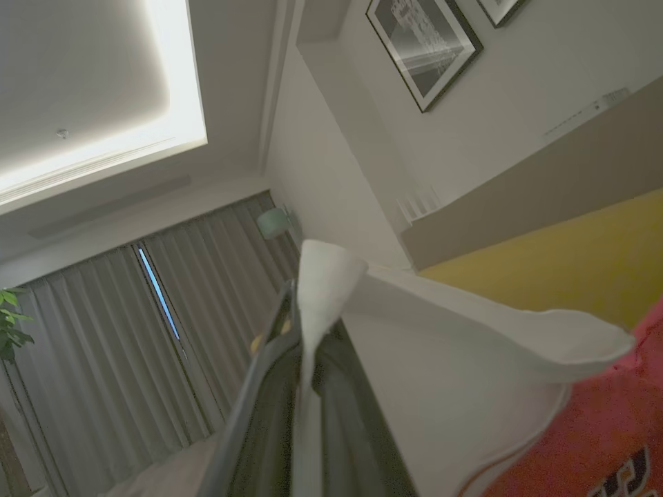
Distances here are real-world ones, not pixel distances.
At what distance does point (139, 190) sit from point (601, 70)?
3.180 metres

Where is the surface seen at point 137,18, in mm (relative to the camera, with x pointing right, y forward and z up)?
(-1040, 1735, 1241)

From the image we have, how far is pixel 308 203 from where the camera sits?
279.2cm

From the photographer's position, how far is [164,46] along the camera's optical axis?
198.0 centimetres

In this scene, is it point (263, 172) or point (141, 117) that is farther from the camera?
point (263, 172)

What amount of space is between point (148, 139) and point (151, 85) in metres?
0.549

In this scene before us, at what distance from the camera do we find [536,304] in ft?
2.777

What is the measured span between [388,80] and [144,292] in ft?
9.059

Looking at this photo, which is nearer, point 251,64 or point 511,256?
point 511,256

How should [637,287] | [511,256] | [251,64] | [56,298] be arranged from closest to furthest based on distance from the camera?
[637,287], [511,256], [251,64], [56,298]

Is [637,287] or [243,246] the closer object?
[637,287]

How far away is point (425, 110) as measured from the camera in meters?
1.685

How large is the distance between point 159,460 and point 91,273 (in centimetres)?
183.8

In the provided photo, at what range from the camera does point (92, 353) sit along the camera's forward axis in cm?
283.3

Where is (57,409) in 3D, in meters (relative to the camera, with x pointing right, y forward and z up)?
(-2.397, 2.639, -1.415)

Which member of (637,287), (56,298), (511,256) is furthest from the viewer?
(56,298)

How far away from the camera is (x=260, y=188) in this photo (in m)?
3.636

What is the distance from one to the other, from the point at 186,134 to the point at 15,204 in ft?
4.515

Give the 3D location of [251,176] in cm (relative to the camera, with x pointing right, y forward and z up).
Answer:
(-87.4, 363.5, 78.2)

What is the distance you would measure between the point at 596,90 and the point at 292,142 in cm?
187.9

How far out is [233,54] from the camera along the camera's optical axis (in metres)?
2.133

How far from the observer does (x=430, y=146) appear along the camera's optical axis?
1770 millimetres

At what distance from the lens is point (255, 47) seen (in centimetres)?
216.9
